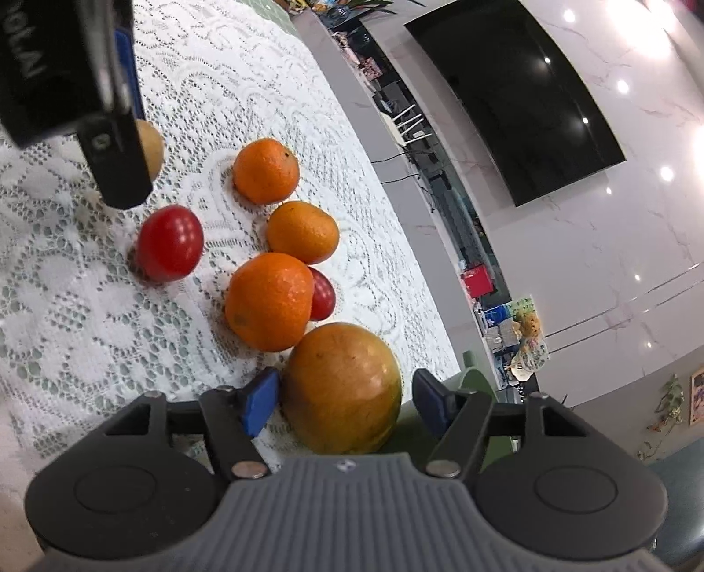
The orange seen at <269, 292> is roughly 3.9 centimetres across.
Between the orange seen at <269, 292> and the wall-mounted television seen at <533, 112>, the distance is 173.2 centimetres.
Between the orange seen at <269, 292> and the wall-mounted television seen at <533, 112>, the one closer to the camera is the orange.
